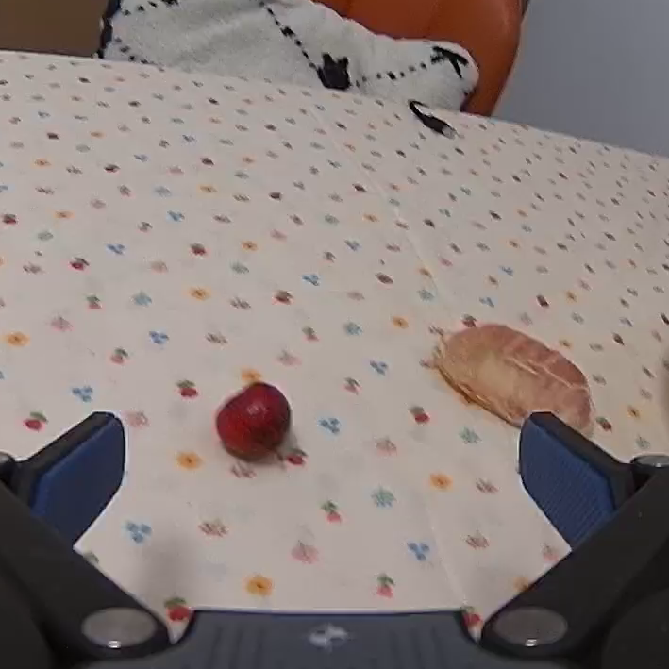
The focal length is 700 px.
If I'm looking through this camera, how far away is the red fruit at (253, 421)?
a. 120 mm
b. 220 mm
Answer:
b
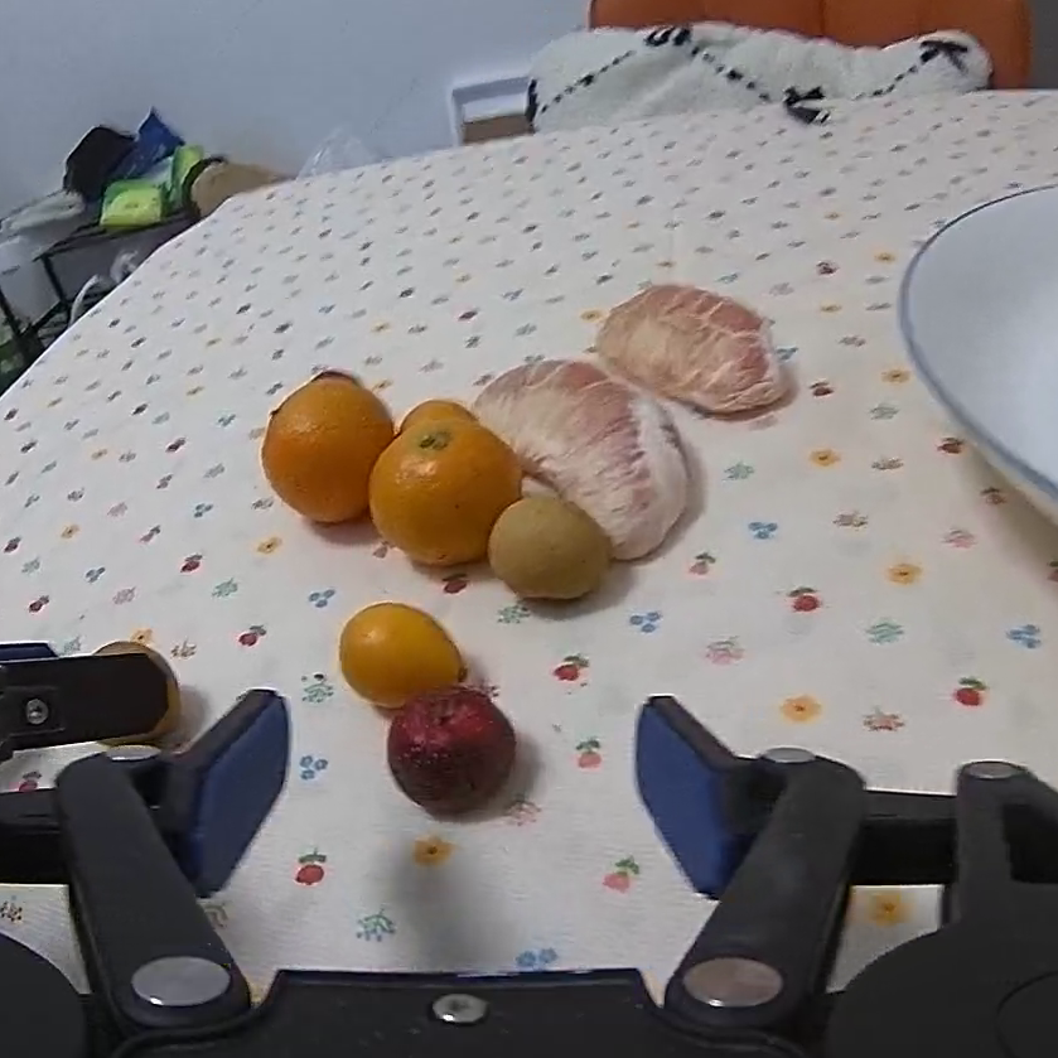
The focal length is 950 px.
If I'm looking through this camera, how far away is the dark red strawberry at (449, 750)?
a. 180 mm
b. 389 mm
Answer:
a
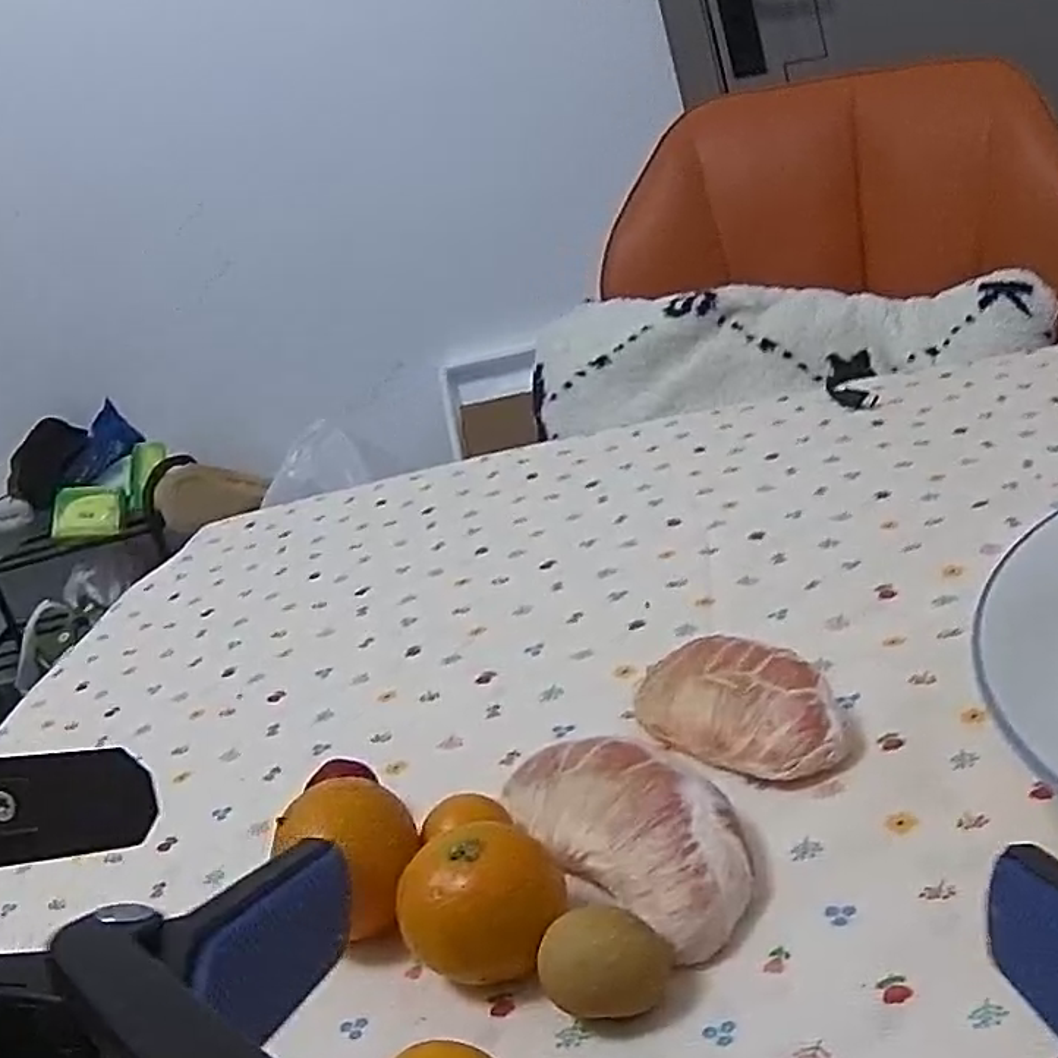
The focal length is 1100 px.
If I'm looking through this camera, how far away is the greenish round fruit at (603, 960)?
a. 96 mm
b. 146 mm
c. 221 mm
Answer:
c
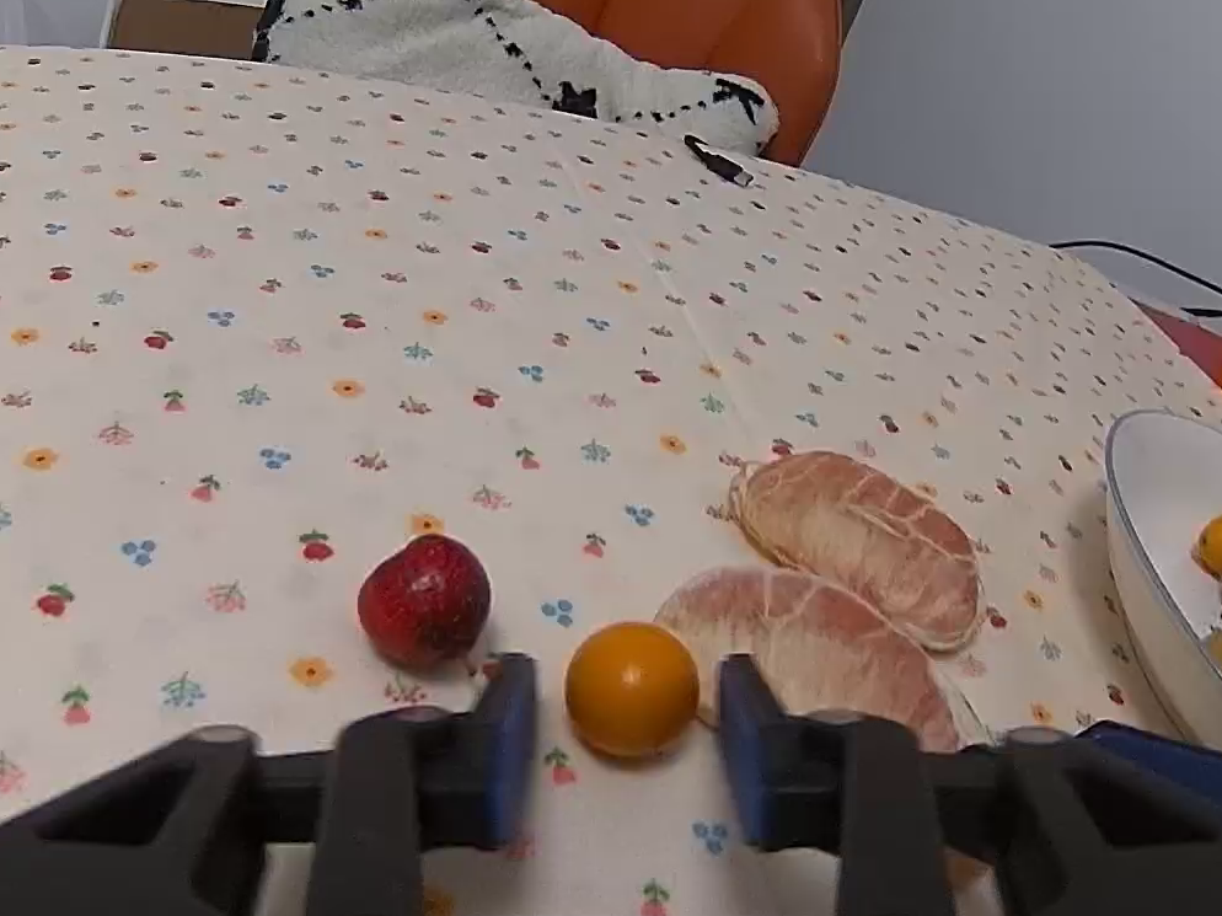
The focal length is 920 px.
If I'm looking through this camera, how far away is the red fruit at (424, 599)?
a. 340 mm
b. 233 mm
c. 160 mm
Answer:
c
